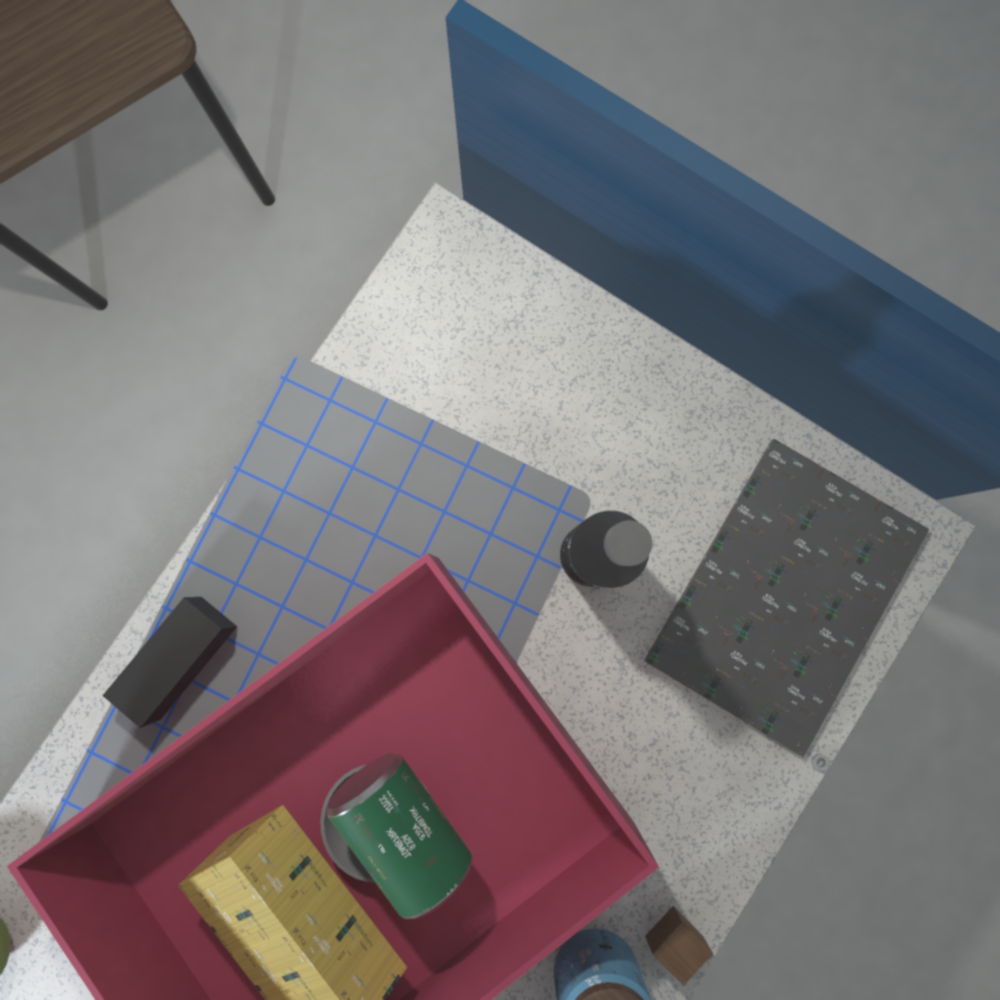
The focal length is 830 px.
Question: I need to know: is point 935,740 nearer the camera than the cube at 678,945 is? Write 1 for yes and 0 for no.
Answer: 0

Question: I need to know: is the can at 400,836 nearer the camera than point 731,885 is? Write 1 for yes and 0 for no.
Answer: 1

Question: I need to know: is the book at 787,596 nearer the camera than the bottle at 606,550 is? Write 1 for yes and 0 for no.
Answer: 0

